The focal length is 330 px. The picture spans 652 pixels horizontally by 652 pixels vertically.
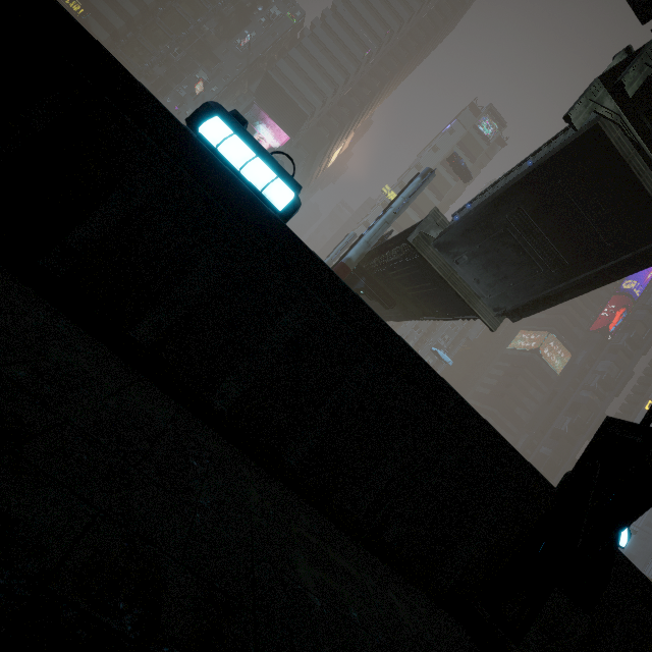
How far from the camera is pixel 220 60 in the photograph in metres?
54.7

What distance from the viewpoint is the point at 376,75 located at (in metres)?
63.1

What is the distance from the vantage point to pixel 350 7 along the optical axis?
5544cm

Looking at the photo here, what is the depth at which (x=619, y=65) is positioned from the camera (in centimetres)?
827

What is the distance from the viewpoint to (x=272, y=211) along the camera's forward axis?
3350mm

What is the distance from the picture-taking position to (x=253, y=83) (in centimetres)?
5731

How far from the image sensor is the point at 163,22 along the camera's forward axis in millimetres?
50750

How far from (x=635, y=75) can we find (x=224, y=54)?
66.5m

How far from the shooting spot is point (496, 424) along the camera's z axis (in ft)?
236

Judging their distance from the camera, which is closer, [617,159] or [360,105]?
[617,159]

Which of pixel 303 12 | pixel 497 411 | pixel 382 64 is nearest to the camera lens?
pixel 303 12

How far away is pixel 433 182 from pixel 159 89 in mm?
52904

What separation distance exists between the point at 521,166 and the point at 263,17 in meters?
67.7

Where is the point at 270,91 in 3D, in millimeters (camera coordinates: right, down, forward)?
(-9069, -38357, 53250)

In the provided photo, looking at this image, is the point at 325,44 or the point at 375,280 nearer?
the point at 375,280

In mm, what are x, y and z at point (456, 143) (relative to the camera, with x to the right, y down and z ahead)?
(28134, -39301, 70062)

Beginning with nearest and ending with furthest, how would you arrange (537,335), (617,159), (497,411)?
1. (617,159)
2. (497,411)
3. (537,335)

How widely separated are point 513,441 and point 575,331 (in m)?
29.8

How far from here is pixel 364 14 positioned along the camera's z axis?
5584 centimetres

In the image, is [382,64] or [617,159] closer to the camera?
[617,159]

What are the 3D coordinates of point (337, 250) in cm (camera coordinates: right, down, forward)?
(118, -763, 3278)

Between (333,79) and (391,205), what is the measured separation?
161 ft

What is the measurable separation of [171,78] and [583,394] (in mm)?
99977
